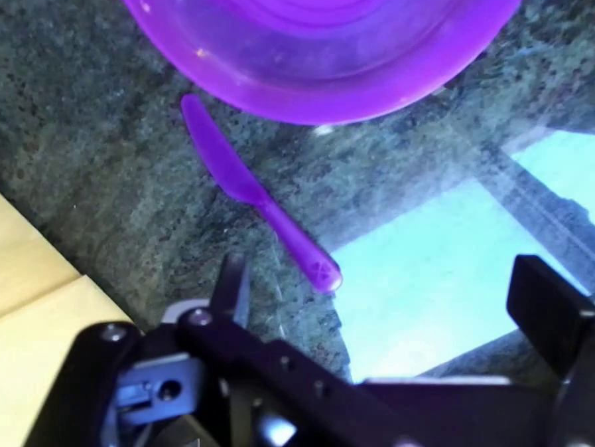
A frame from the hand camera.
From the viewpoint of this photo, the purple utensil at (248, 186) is 31.6 centimeters away.
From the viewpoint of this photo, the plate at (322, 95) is 23.6 centimeters away.
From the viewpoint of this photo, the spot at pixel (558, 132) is 32.2 centimeters away.
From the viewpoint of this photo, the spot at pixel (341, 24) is 23.0 centimeters away.
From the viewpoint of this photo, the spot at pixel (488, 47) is 29.1 centimeters away.
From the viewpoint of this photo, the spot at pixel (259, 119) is 29.8 centimeters away.
